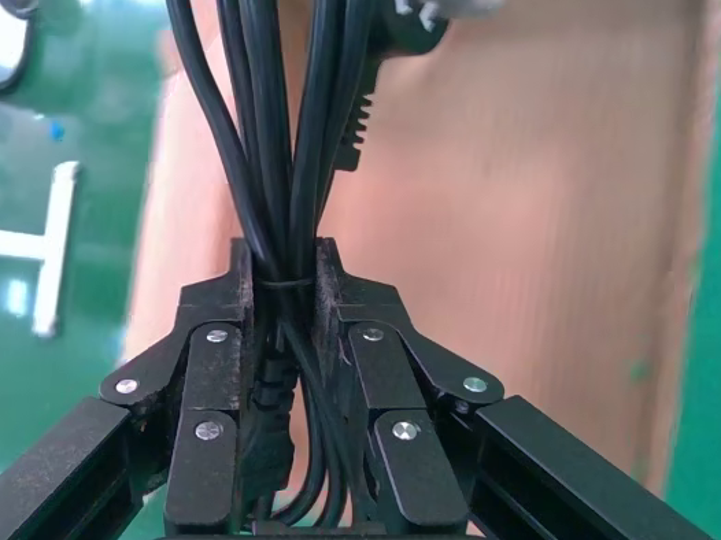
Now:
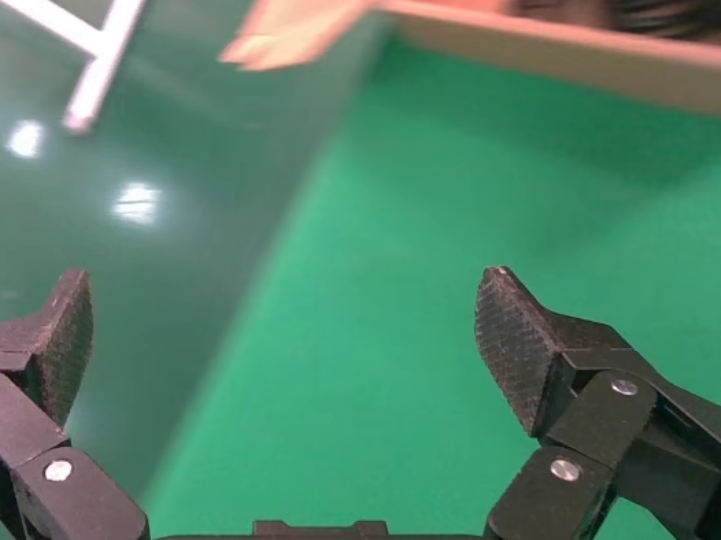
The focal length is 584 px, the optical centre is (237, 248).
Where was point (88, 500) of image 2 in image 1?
on the gripper
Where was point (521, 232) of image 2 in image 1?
out of view
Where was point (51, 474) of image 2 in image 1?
on the gripper
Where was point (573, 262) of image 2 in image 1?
out of view
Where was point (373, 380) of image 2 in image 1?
out of view
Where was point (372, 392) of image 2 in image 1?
out of view
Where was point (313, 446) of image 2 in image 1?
out of view
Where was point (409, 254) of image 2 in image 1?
out of view
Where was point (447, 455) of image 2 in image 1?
out of view
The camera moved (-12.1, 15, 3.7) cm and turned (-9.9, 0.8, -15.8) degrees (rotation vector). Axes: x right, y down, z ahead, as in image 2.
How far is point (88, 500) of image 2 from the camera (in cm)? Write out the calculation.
In image 1: it moves with the camera, so can't triangulate
Depth ≈ 7.9 cm
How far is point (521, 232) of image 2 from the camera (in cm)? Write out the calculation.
In image 1: out of view, so can't triangulate
Depth ≈ 26.3 cm
